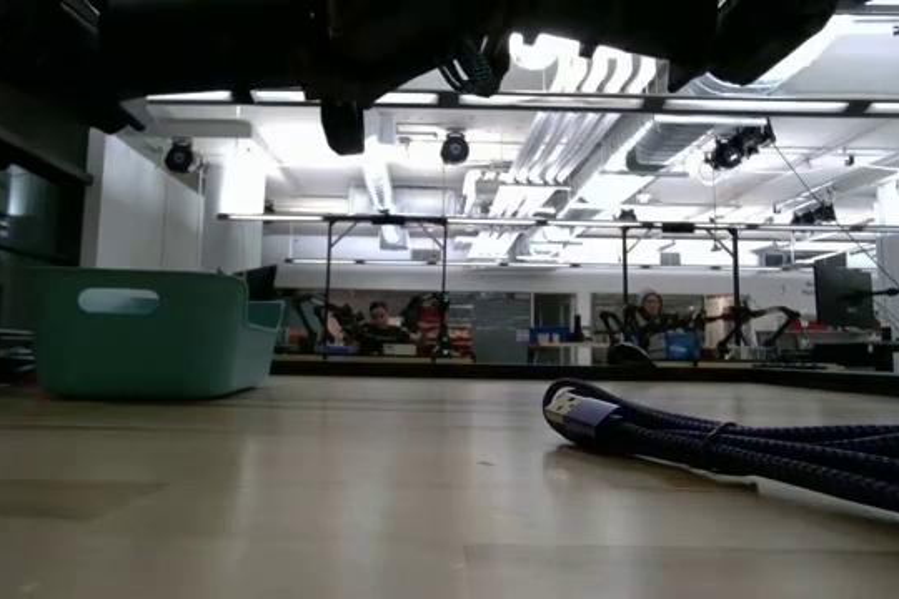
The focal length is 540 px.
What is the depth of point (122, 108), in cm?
30.7
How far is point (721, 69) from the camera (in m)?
0.38
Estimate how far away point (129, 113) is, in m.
0.31
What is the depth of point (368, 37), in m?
0.30
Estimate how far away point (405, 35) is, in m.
0.31
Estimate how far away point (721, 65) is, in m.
0.38
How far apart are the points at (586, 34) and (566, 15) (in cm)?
2.2
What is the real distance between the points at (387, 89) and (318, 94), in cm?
4.3
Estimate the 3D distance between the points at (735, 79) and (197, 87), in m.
0.36
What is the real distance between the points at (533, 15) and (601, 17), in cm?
4.2
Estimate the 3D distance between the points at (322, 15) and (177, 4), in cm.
9.5
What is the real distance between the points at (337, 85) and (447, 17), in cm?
7.8
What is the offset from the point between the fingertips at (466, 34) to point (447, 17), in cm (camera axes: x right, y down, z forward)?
-1.3, -0.5, -1.0
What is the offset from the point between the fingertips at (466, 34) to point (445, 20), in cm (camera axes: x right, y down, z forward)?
-1.4, -0.2, -1.1
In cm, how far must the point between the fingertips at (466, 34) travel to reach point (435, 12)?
2.4
